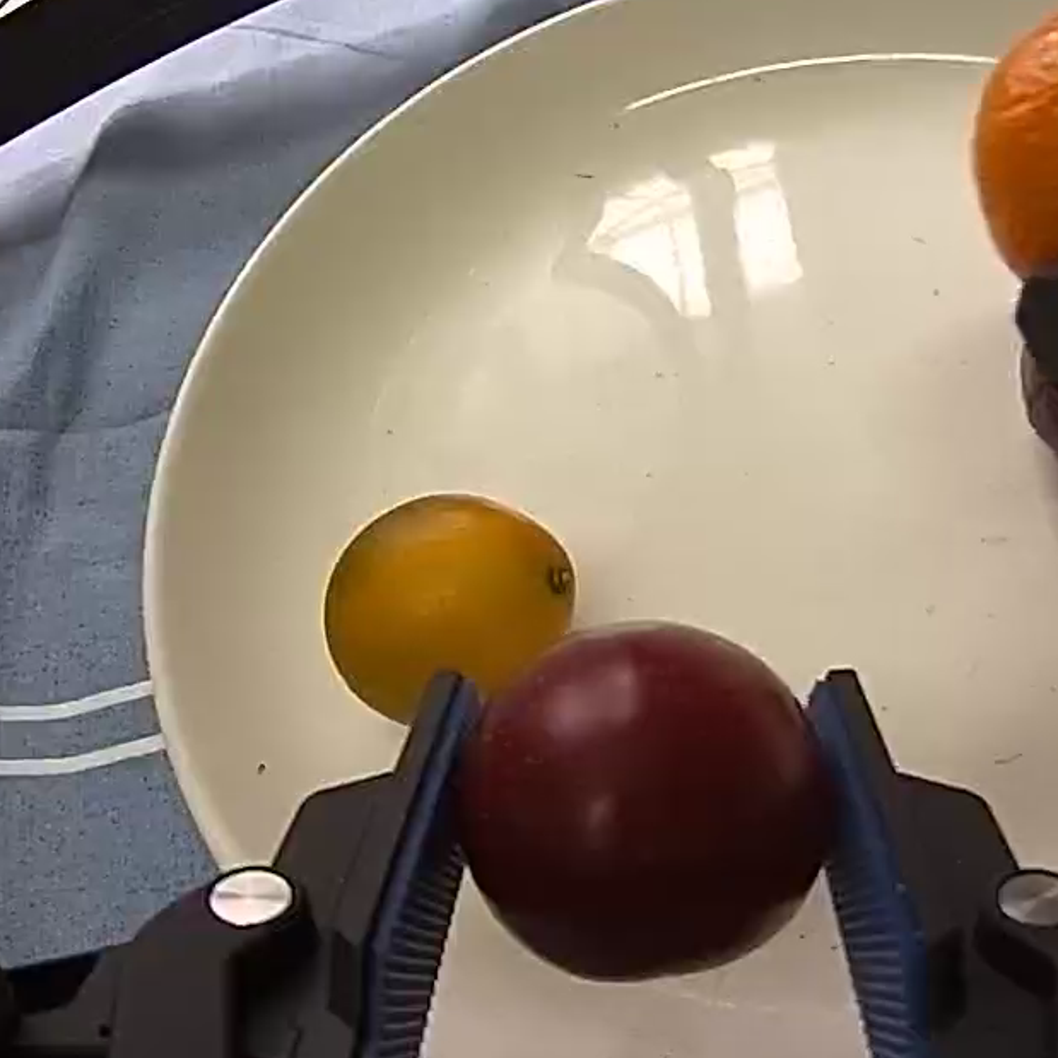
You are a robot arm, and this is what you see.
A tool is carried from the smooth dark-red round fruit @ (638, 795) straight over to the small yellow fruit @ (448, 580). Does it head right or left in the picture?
left
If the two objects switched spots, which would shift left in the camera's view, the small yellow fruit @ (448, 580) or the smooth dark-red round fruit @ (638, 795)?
the smooth dark-red round fruit
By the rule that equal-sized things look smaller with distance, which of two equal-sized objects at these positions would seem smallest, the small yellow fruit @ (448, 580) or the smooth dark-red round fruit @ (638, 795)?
the small yellow fruit
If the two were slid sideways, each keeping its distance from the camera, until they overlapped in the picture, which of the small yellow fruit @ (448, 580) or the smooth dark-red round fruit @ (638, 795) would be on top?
the smooth dark-red round fruit
